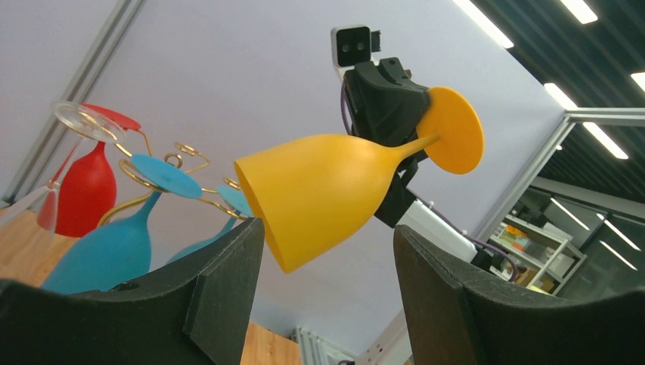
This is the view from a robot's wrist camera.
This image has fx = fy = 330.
The depth of the surface at column 468, row 68 is 0.8m.
Behind the surface at column 103, row 175, at a greater camera distance, sits the surface at column 26, row 131, by 0.2m.
Between the surface at column 575, row 156 and the surface at column 597, row 30, the one that comes first in depth is the surface at column 597, row 30.
In camera coordinates, the surface at column 570, row 47 has a depth of 2.4m.
The actual distance between the surface at column 26, row 131 and the surface at column 597, row 30 is close to 3.0m.
The distance from the surface at column 608, row 196 to the surface at column 468, row 68 is 4.3m.
From the lens, the surface at column 608, row 196 is about 3.9m away.
